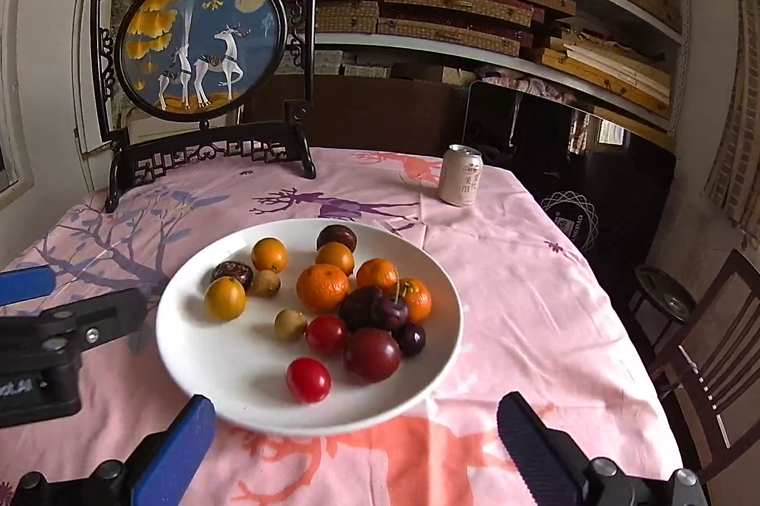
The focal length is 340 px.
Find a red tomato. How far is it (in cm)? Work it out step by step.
Pixel: (306, 377)
Edges: (297, 359), (319, 401)
Apparent size = √((319 - 297)² + (401 - 359)²) = 47 px
Real size ≈ 3.2 cm
Distance = focal length · real size / apparent size = 340 · 3.2 / 47 = 23.1 cm
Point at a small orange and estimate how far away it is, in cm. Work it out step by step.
Pixel: (322, 287)
Edges: (296, 288), (348, 288)
Apparent size = 348 - 296 = 52 px
Real size ≈ 4.5 cm
Distance = focal length · real size / apparent size = 340 · 4.5 / 52 = 29.4 cm
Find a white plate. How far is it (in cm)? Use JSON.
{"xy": [236, 362], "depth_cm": 25.0}
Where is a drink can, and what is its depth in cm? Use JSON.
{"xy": [463, 162], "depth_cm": 47.0}
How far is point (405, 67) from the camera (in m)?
1.114
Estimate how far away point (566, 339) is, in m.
0.286
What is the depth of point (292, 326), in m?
0.266
